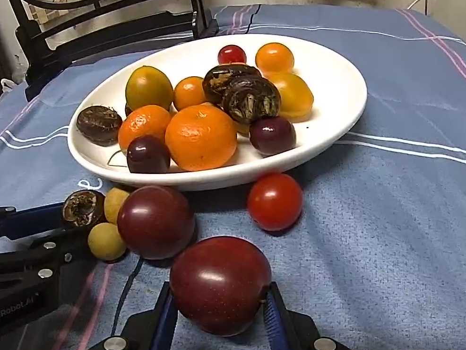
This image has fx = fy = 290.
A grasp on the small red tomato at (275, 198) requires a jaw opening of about 0.03 meters.
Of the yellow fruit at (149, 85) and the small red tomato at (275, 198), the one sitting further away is the yellow fruit.
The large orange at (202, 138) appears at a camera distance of 0.17 meters.
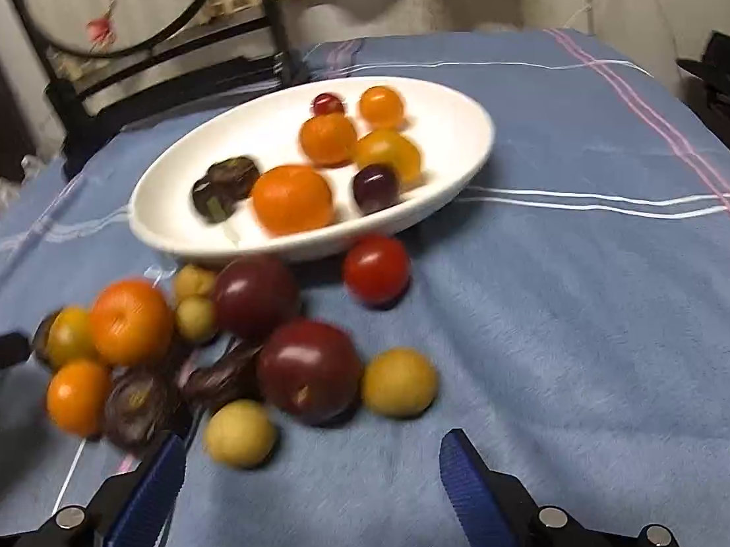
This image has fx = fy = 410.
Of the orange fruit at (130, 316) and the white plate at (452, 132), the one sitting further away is the white plate.
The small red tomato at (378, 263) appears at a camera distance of 0.17 meters.
